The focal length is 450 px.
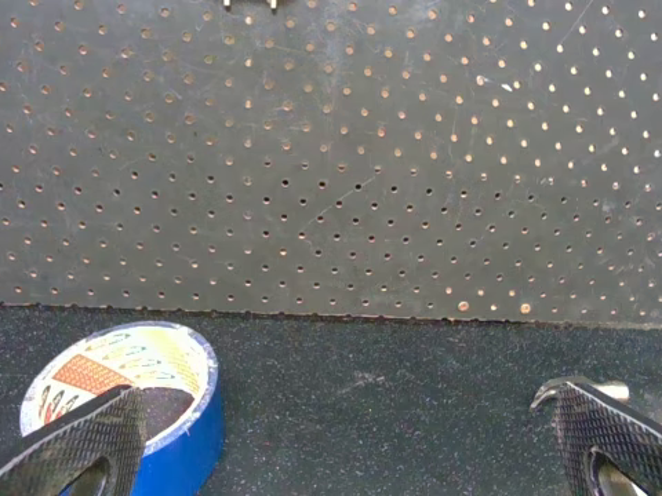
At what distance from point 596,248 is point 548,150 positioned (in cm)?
9.0

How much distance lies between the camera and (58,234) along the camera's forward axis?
0.328 m

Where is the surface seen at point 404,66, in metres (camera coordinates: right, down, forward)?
(0.048, -0.118, 0.292)

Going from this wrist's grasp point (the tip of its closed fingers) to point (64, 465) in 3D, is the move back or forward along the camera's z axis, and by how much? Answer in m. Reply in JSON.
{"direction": "back", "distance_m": 0.028}

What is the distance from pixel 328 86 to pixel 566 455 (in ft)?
0.844

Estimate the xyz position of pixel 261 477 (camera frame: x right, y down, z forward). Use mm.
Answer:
(-36, 121, 238)

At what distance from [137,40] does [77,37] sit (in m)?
0.036

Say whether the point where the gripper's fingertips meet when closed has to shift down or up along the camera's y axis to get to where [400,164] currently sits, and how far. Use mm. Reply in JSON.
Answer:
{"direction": "up", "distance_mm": 89}

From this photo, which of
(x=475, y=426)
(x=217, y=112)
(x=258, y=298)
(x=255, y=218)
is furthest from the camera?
(x=258, y=298)

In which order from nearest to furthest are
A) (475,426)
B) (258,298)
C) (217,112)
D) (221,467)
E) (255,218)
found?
(221,467), (475,426), (217,112), (255,218), (258,298)

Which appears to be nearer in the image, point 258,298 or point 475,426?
point 475,426

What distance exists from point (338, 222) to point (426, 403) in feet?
0.449

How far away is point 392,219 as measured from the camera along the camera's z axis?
0.327 meters

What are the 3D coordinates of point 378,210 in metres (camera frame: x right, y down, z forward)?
(0.035, -0.027, 0.324)

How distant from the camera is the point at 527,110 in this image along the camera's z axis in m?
0.304

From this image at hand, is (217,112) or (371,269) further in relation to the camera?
(371,269)

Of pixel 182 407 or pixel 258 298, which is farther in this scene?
pixel 258 298

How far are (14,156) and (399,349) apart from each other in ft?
0.967

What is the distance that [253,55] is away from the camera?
289mm

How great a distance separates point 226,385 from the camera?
0.292m

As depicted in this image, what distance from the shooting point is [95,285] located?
1.121ft

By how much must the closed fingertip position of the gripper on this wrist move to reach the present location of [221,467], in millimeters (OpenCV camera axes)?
(-63, 86, 143)

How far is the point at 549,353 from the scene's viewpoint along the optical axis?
33.2 centimetres

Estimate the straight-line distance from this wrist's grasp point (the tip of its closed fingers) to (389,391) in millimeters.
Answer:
207

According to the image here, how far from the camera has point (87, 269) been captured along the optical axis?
1.105 feet

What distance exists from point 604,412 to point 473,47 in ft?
0.877

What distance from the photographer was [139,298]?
345 mm
